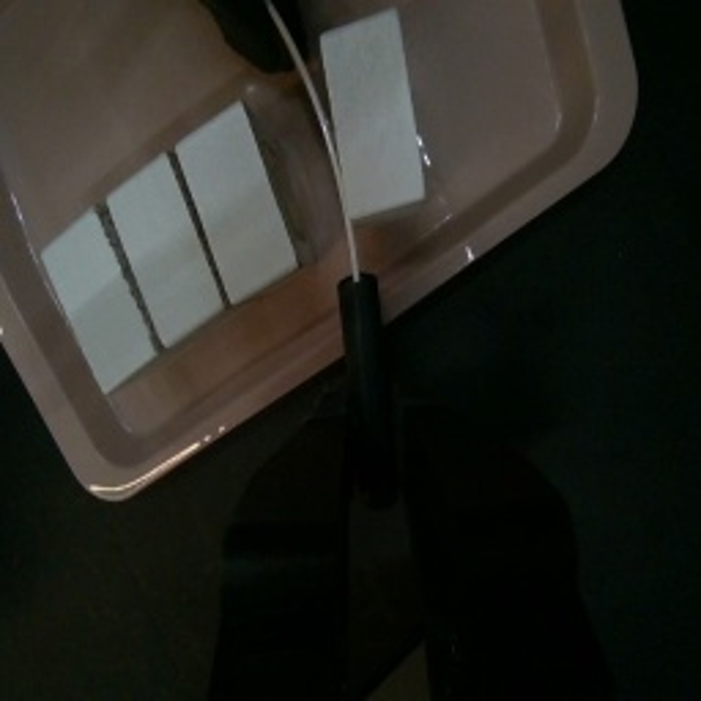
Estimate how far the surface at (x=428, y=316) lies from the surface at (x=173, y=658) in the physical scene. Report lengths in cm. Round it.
~15cm
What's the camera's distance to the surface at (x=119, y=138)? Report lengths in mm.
~164mm
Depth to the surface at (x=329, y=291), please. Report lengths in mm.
~159mm
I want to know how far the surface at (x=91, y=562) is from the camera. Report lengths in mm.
~186mm
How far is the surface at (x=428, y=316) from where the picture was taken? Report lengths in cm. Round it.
~16cm
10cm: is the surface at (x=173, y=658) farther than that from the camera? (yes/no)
yes
